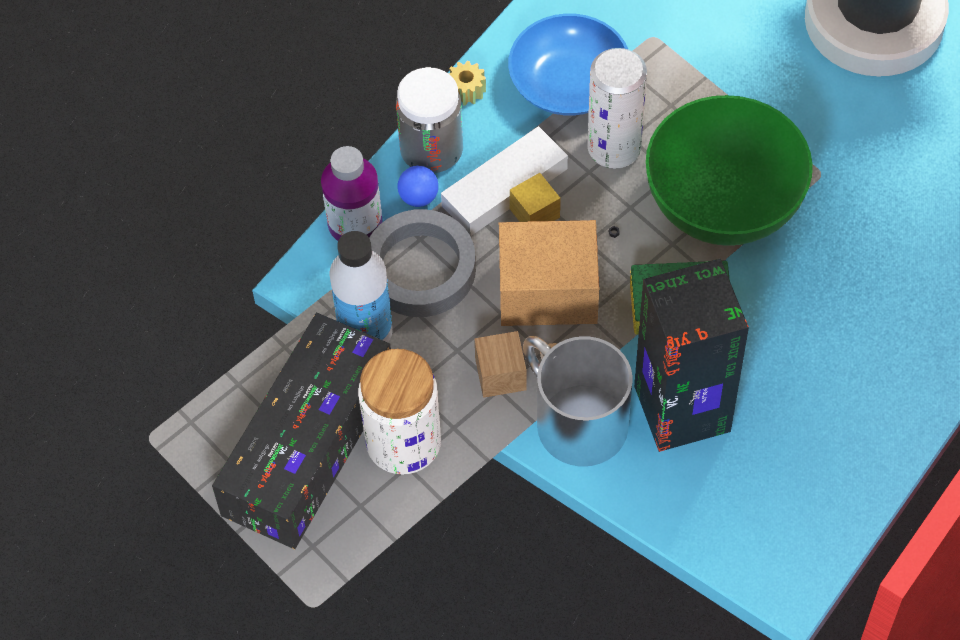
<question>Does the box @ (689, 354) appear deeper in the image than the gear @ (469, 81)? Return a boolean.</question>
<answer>False</answer>
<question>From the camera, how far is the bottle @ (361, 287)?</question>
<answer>198 centimeters.</answer>
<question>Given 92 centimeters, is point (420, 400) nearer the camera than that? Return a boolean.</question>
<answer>False</answer>
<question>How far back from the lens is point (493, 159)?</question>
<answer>216 centimeters.</answer>
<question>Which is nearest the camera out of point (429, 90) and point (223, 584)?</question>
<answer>Point (429, 90).</answer>
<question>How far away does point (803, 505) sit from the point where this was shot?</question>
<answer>200 centimeters.</answer>
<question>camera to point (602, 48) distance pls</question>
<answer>224 centimeters.</answer>
